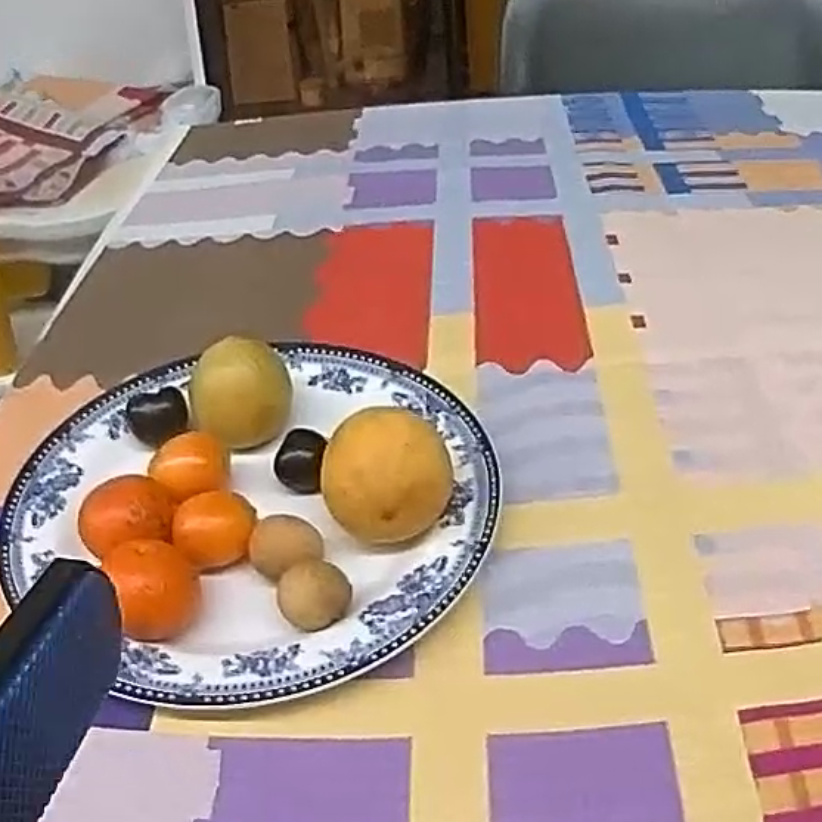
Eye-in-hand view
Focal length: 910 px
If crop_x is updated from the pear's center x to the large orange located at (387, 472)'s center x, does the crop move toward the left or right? Right.
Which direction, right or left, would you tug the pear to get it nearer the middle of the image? Right.
